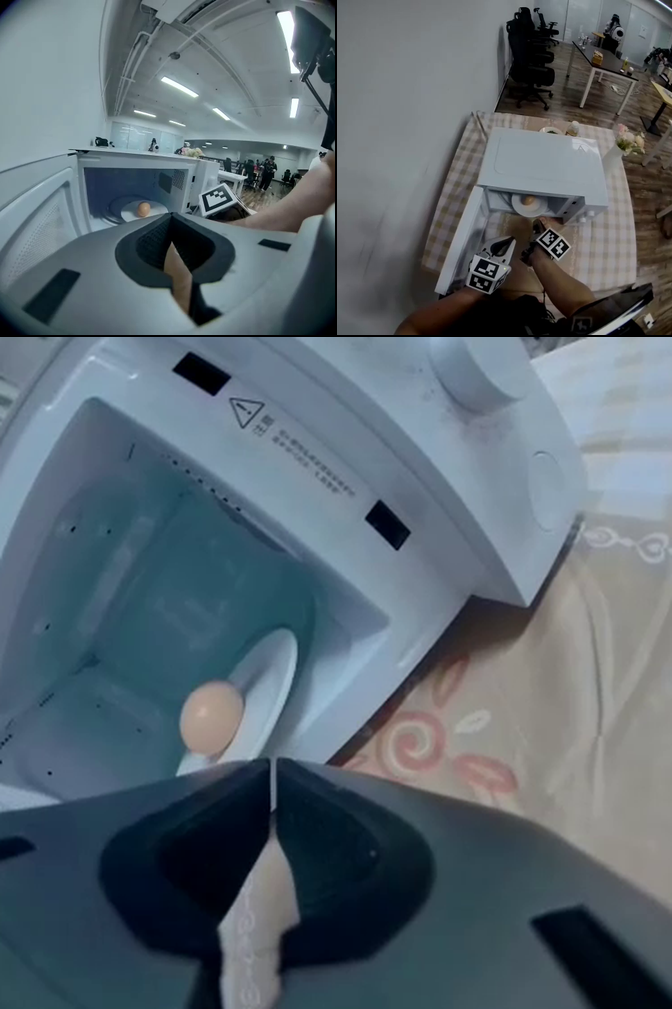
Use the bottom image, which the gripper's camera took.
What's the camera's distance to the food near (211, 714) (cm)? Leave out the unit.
16.5

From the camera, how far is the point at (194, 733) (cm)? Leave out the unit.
16.3

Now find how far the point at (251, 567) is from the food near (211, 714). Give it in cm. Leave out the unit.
20.8

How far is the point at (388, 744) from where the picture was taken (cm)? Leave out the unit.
17.4

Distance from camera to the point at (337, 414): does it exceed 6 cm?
Yes

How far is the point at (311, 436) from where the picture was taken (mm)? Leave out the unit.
85

